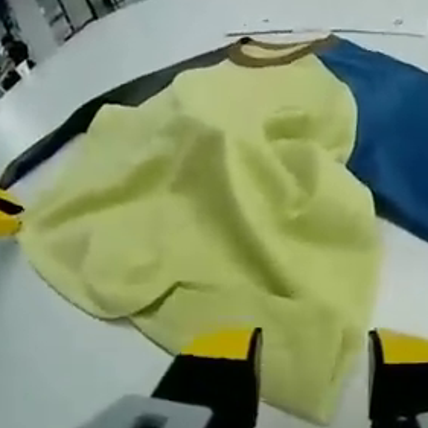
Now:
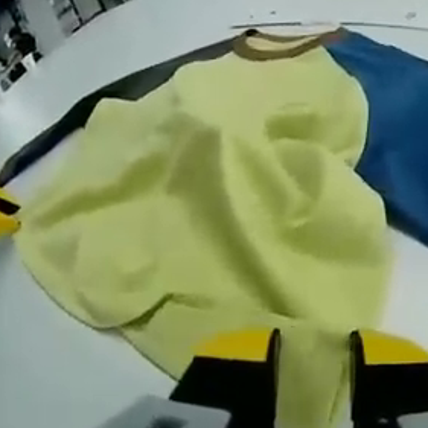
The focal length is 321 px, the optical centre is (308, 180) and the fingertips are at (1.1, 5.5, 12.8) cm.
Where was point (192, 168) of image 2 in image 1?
[197, 169]
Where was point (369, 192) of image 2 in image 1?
[359, 186]
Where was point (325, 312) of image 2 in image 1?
[323, 292]
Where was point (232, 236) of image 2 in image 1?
[237, 230]
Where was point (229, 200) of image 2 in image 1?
[235, 197]
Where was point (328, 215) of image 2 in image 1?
[322, 207]
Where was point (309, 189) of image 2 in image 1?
[306, 185]
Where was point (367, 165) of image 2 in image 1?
[357, 161]
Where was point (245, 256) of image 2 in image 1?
[250, 247]
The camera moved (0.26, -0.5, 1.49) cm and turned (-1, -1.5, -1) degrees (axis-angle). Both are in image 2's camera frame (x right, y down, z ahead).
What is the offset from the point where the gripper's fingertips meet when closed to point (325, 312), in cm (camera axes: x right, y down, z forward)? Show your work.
Same point in image 1: (323, 292)
Lens distortion: small
Corrected for the turn = (323, 292) rotated by (1, 1.5, 1) degrees = (329, 286)
Shift in y = 286 - 312 = -26 px
Pixels from centre = 286 - 180 = 106 px
Depth = (focal length * move down - pixels from centre * move ahead) / shift = (321 * (-0.5) - 106 * 1.49) / (-26) = (-160.5 - 157.94) / (-26) = -318.44 / (-26) = 12.2 cm
Right of the camera ~ 0.7 cm
Down from the camera ~ 5.4 cm
Offset = (right, down, depth) - fingertips = (0.7, 5.4, 12.2) - (1.1, 5.5, 12.8) = (-0.4, -0.1, -0.6) cm
If I closed now, would that point be between the fingertips? yes
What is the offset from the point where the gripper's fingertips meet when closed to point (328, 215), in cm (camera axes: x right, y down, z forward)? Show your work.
Same point in image 1: (322, 207)
Lens distortion: small
Corrected for the turn = (322, 207) rotated by (1, 1.5, 1) degrees = (330, 202)
Shift in y = 202 - 215 = -13 px
Pixels from centre = 202 - 180 = 22 px
Depth = (focal length * move down - pixels from centre * move ahead) / shift = (321 * (-0.5) - 22 * 1.49) / (-13) = (-160.5 - 32.78) / (-13) = -193.28 / (-13) = 14.9 cm
Right of the camera = (x - centre x) * depth / focal length = (328 - 308) * 14.9 / 321 = 0.9 cm
Down from the camera = (y - centre y) * depth / focal length = (215 - 180) * 14.9 / 321 = 1.6 cm
Offset = (right, down, depth) - fingertips = (0.9, 1.6, 14.9) - (1.1, 5.5, 12.8) = (-0.2, -3.9, 2.1) cm
If I closed now, would that point be between the fingertips? no
